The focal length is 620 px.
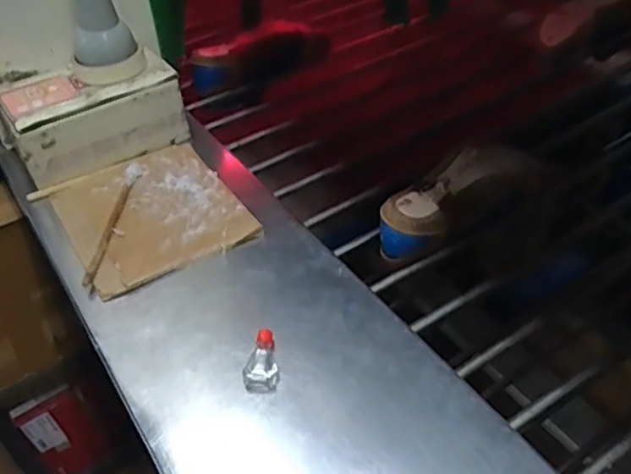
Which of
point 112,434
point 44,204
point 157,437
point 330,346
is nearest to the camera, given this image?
point 157,437

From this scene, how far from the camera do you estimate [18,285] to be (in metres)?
0.88

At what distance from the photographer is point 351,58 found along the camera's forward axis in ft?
3.37

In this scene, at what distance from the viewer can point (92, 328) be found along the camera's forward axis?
57.8cm

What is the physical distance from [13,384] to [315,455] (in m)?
0.70

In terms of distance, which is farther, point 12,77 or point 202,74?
point 202,74

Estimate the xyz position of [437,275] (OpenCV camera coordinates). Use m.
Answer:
(0.192, 0.060, 0.971)

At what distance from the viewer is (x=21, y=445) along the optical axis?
1.14 m

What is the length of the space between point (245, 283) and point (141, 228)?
141 mm

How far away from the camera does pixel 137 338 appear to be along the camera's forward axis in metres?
0.55

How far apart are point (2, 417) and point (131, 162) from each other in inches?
24.35

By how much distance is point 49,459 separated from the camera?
3.860ft

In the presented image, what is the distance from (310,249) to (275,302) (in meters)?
0.08

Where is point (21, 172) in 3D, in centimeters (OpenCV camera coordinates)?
(-37.9, -8.3, 79.6)

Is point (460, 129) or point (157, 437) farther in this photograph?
point (460, 129)

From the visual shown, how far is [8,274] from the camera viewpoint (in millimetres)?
854

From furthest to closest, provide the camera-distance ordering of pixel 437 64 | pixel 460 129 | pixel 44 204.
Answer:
1. pixel 437 64
2. pixel 460 129
3. pixel 44 204

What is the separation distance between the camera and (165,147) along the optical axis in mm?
766

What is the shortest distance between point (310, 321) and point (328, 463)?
0.448 ft

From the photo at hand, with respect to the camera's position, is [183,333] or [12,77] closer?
[183,333]

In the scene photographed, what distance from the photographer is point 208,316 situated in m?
0.57

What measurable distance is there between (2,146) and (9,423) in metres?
0.56

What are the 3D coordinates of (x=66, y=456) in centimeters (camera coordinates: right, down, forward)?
(-48.1, 42.4, 119.5)
